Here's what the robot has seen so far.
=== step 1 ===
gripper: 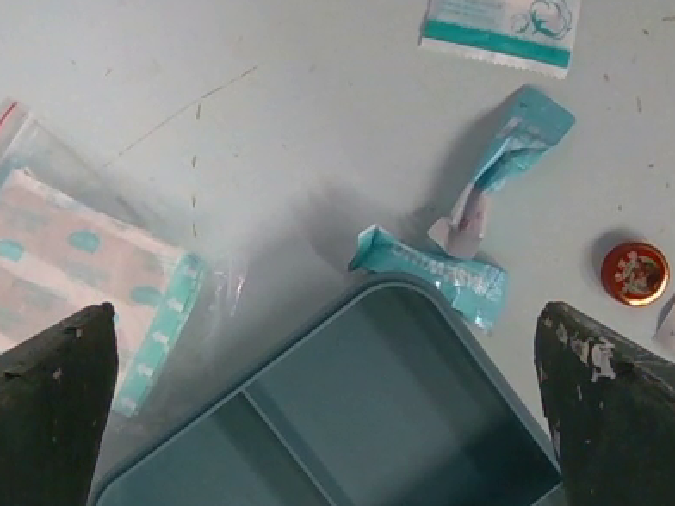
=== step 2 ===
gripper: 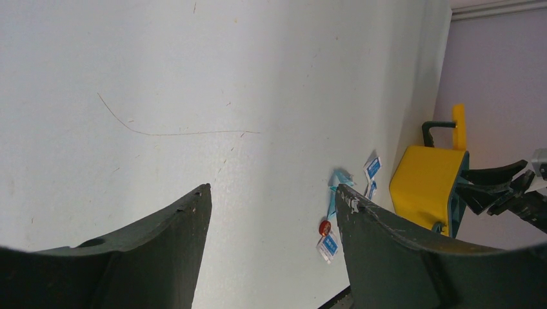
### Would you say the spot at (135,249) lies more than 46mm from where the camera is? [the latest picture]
yes

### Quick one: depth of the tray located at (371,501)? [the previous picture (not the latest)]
302mm

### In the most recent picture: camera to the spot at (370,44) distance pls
472mm

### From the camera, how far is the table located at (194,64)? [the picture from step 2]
246mm

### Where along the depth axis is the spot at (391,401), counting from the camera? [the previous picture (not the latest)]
299mm

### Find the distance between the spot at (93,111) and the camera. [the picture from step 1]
283mm

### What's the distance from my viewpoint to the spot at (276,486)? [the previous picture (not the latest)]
299mm

